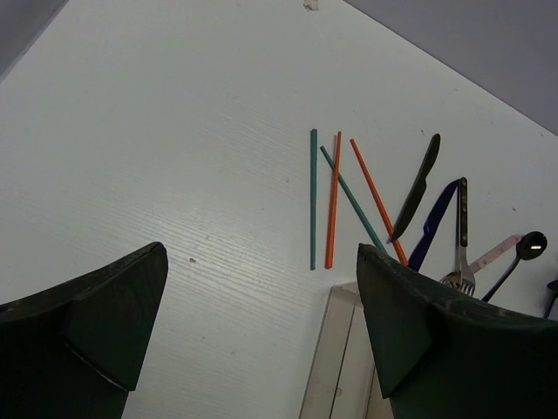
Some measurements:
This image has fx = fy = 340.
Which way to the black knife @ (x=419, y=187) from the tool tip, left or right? With respect to the fingers, the black knife @ (x=419, y=187) is located on the right.
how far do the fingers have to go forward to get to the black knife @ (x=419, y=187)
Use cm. In the gripper's forward direction, the gap from the tips to the black knife @ (x=419, y=187) measures 26.4cm.
